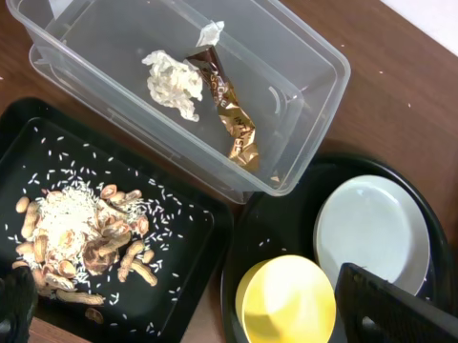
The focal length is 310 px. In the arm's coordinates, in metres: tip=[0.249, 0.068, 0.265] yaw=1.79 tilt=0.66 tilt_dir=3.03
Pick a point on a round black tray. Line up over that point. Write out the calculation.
Round black tray: at (274, 230)
Spot straight below the gripper: (128, 238)
Gap right in the image ≈ 0.188 m
Gap up in the image ≈ 0.010 m
Image right, in the arm's axes = (cos(yaw), sin(yaw)) = (cos(1.79), sin(1.79)) = (-0.217, 0.976)
Image up, in the arm's axes = (-sin(yaw), cos(yaw)) = (-0.976, -0.217)
Move = gap right × image right + gap up × image up = 0.188 × (-0.217, 0.976) + 0.010 × (-0.976, -0.217) = (-0.051, 0.181) m
Target = tip + move = (0.249, 0.068) + (-0.051, 0.181) = (0.198, 0.249) m
Length of the move = √((-0.051)² + 0.181²) = 0.188 m
Lined up before the move (within 0.02 m)? 0.188 ≥ 0.02, so no
